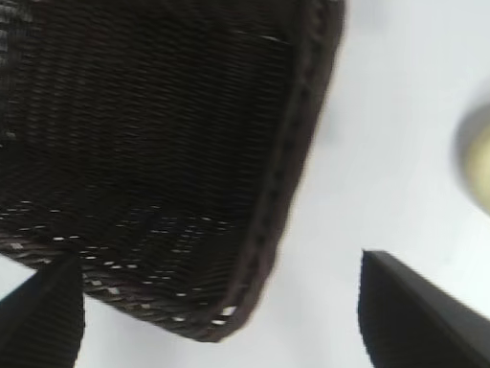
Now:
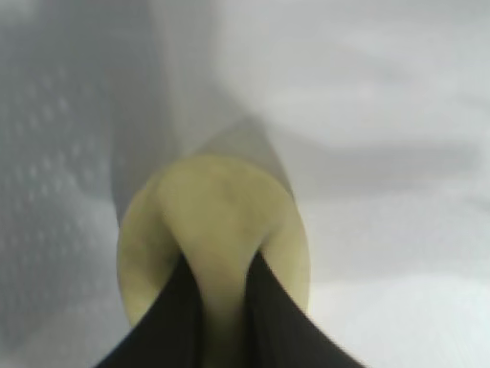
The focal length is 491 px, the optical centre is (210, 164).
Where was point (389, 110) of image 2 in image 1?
out of view
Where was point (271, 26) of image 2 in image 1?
out of view
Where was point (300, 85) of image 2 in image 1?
out of view
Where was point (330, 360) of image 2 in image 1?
on the gripper
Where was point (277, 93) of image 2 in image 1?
out of view
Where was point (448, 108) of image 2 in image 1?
out of view
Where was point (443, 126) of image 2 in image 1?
out of view
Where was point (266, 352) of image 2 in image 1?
on the gripper
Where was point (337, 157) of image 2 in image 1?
out of view
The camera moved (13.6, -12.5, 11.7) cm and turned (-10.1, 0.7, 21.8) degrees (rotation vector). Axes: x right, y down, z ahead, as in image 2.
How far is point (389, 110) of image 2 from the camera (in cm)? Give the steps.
Same point in image 1: out of view, so can't triangulate
Estimated depth ≈ 11.5 cm
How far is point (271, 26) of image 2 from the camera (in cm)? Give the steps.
Same point in image 1: out of view, so can't triangulate
Estimated depth ≈ 11.6 cm
